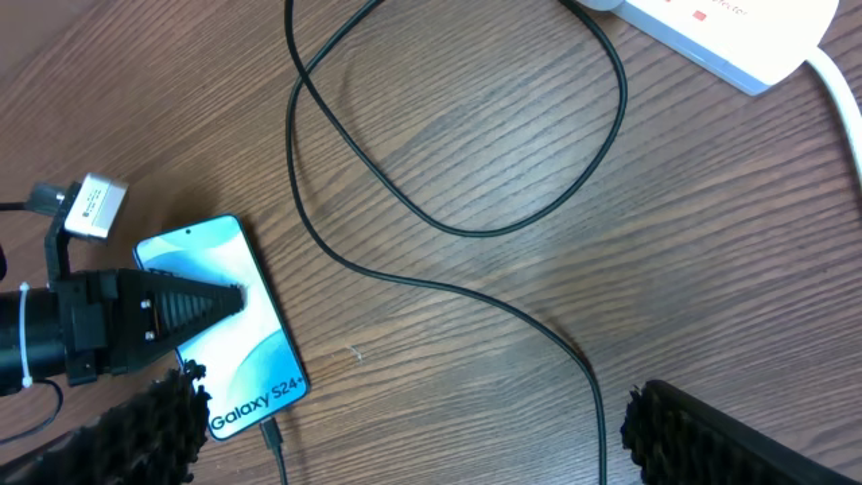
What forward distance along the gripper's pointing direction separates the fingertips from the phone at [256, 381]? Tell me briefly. Still 0.195 meters.
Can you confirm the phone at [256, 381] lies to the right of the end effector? no
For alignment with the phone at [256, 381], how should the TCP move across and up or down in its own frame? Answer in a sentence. Move the gripper 0.136 meters to the left and 0.173 meters down.
